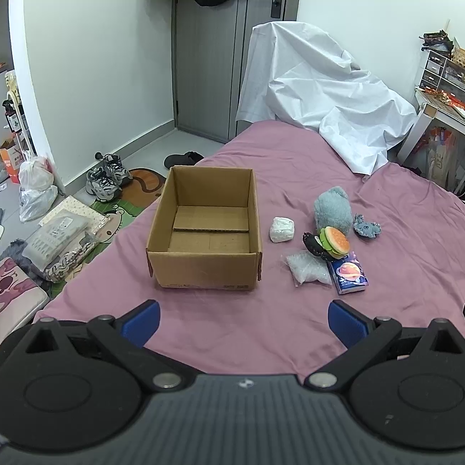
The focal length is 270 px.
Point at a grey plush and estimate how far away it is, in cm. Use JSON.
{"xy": [332, 211], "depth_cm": 44.0}
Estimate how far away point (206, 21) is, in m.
1.091
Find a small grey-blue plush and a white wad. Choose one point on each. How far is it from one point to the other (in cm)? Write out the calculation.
Small grey-blue plush: pixel (366, 225), depth ~ 48.1 cm
White wad: pixel (282, 230), depth ~ 46.0 cm
Offset in the image plane ~ 17.2 cm
Depth offset = 48.1 - 46.0 = 2.1 cm
Straight-line distance = sqrt(offset in the image plane**2 + depth offset**2) = sqrt(17.2**2 + 2.1**2) = 17.3 cm
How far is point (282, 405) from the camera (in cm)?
5.1
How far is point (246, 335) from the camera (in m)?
0.355
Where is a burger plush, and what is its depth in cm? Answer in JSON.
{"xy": [336, 241], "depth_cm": 40.3}
